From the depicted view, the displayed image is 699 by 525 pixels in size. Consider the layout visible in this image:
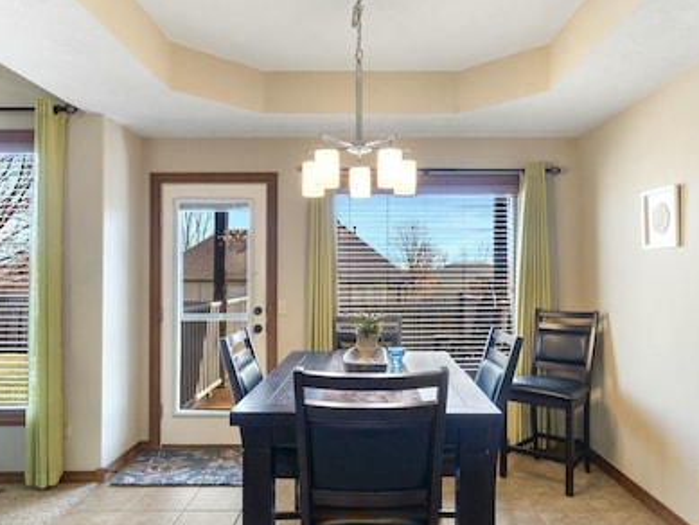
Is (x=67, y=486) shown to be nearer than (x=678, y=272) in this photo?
No

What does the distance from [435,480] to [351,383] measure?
1.48 ft

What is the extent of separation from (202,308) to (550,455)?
110 inches

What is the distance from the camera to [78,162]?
12.3ft

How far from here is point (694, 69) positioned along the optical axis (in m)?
2.72

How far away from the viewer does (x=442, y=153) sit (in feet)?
13.9

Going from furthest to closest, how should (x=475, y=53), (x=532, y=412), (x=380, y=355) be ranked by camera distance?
(x=532, y=412) → (x=475, y=53) → (x=380, y=355)

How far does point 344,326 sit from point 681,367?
6.66 ft

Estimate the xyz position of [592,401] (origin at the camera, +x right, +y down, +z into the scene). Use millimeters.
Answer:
(1779, 1019, 3877)

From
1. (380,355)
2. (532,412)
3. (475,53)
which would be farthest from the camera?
(532,412)

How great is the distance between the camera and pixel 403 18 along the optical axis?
2.87 m

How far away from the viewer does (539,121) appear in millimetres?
3790

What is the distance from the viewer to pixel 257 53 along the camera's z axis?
11.1 feet

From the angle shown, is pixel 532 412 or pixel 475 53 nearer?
pixel 475 53

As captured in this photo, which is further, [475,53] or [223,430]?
[223,430]

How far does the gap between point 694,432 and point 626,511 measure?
28.2 inches

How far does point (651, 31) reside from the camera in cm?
236

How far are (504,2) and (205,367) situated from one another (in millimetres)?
3318

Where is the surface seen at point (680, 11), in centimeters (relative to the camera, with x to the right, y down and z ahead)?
(137, -103, 218)

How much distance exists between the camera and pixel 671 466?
115 inches

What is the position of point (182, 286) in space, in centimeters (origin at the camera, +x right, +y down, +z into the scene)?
(-131, 19, 435)

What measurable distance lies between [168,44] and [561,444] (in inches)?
153

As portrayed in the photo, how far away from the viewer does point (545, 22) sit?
2.88 meters
